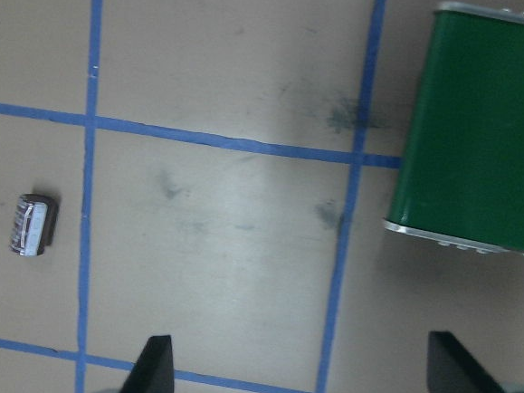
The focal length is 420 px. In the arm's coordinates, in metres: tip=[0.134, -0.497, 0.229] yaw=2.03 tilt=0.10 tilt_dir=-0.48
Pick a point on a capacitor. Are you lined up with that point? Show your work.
Capacitor: pixel (37, 210)
Going straight down, the gripper lands at: (298, 215)
Offset right in the picture: about -0.231 m
Offset up in the picture: about 0.008 m
Picture right, in the arm's axes = (cos(yaw), sin(yaw)) = (cos(2.03), sin(2.03)) = (-0.443, 0.896)
Picture up, in the arm's axes = (-sin(yaw), cos(yaw)) = (-0.896, -0.443)
Move = offset right * picture right + offset up * picture up = -0.231 * (-0.443, 0.896) + 0.008 * (-0.896, -0.443) = (0.095, -0.211) m
Goal = tip + move = (0.134, -0.497) + (0.095, -0.211) = (0.229, -0.708) m
Distance to move = sqrt(0.095^2 + (-0.211)^2) = 0.231 m
Lined up (within 0.02 m)? 0.231 >= 0.02, so no
